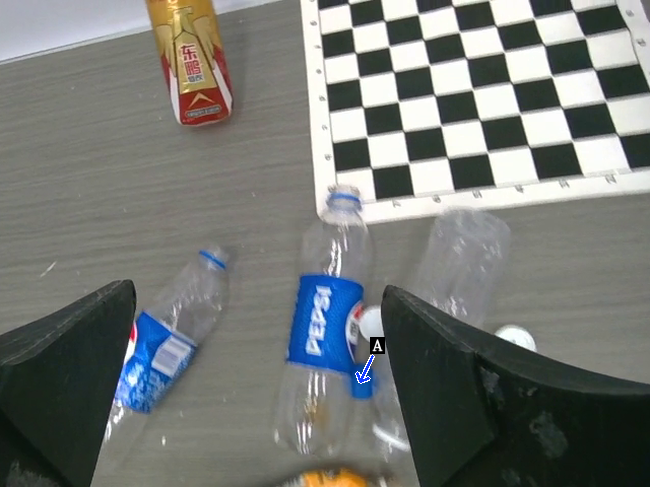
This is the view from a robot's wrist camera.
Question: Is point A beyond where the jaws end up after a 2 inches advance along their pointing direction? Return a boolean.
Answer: True

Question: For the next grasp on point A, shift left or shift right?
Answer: Right

